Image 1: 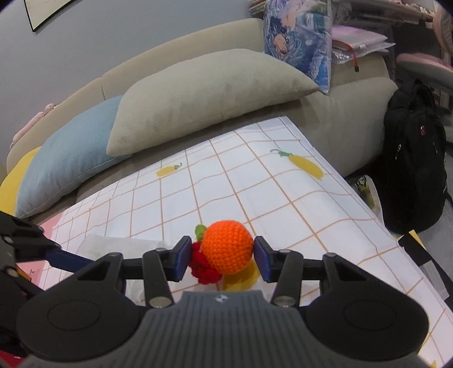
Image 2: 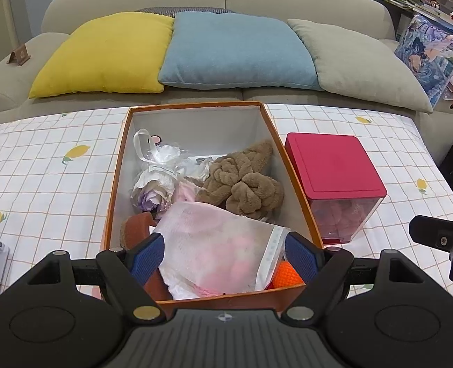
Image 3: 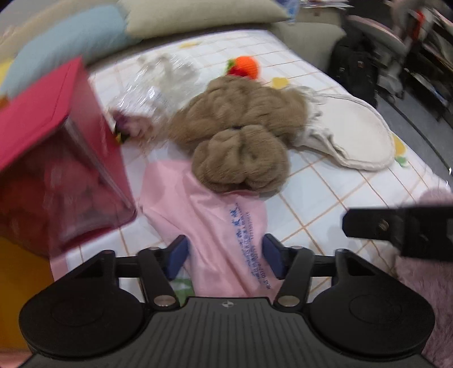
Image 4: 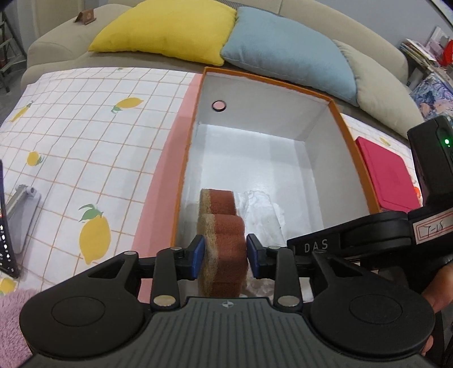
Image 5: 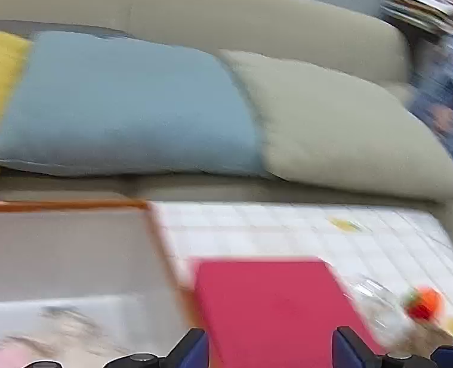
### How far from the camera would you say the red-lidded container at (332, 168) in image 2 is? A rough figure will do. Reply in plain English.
The depth is 30 cm.

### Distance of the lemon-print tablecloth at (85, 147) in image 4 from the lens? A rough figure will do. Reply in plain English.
The camera is 28 cm from the lemon-print tablecloth at (85, 147) in image 4.

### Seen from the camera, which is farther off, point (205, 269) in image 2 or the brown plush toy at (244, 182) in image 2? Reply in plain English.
I'd go with the brown plush toy at (244, 182) in image 2.

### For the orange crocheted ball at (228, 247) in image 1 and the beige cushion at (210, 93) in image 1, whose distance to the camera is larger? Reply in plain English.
I think the beige cushion.

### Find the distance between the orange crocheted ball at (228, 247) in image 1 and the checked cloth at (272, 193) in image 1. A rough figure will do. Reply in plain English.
Just about 12 cm.

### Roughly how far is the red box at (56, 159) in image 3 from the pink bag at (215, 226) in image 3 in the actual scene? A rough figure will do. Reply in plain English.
About 12 cm.

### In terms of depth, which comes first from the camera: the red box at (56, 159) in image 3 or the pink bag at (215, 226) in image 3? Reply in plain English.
That would be the red box.

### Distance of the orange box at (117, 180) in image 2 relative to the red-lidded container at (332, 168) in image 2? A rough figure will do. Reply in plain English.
It comes to 26 cm.

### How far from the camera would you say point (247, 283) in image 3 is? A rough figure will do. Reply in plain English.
I'd estimate 14 cm.

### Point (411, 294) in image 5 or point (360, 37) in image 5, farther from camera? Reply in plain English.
Point (360, 37) in image 5, by depth.

